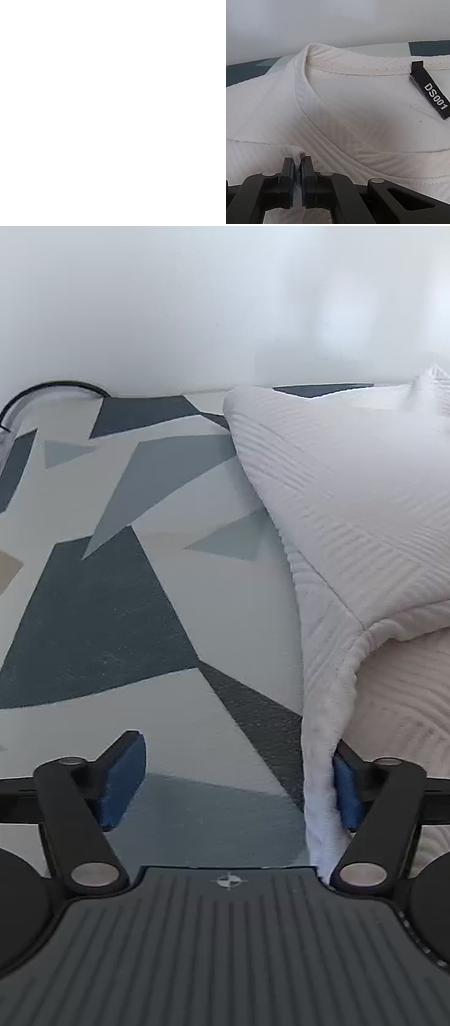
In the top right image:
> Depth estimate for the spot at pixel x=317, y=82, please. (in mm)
260 millimeters
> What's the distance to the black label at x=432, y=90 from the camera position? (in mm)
222 millimeters
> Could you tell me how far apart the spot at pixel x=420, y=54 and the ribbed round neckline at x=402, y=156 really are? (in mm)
139 millimeters
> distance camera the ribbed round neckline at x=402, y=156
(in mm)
186 millimeters
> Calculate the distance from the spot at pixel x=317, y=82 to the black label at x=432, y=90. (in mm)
125 millimeters
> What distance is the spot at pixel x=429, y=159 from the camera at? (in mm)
180 millimeters
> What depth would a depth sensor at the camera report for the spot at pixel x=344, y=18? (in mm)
255 millimeters
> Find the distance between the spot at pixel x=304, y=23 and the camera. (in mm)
261 millimeters
